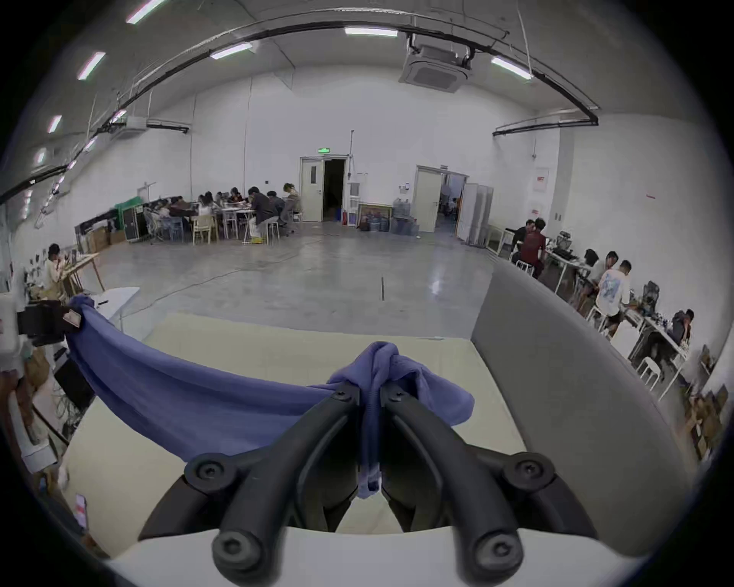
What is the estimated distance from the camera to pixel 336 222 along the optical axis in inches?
266.39

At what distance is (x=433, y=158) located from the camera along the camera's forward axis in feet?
18.564

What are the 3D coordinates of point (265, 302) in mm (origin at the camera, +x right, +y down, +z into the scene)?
(-1132, 95, 2271)

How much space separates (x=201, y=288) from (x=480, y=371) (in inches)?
124.54

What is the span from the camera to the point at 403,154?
5638 millimetres

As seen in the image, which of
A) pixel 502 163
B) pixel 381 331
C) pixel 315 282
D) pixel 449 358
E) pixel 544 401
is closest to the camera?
pixel 544 401

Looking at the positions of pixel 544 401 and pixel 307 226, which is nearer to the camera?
pixel 544 401

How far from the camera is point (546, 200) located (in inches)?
195.67

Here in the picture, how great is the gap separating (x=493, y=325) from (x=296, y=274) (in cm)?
267.9

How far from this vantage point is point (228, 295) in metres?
2.309

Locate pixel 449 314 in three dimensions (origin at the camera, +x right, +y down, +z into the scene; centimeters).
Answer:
(95.0, 24.0, 240.3)

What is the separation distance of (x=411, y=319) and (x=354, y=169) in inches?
216.21

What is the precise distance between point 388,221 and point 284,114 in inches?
189.38

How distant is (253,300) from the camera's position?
2.260 metres

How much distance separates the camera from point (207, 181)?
5603 millimetres

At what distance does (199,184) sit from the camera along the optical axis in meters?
5.594

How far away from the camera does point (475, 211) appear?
5.477 m

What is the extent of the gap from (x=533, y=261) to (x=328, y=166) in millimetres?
6174

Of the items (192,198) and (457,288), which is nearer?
(457,288)

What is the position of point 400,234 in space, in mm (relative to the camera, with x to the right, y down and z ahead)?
(973, -1715, 6070)

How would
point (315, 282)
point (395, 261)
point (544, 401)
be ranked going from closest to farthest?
point (544, 401)
point (315, 282)
point (395, 261)

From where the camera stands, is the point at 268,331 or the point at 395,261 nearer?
the point at 268,331

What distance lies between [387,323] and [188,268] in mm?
3468
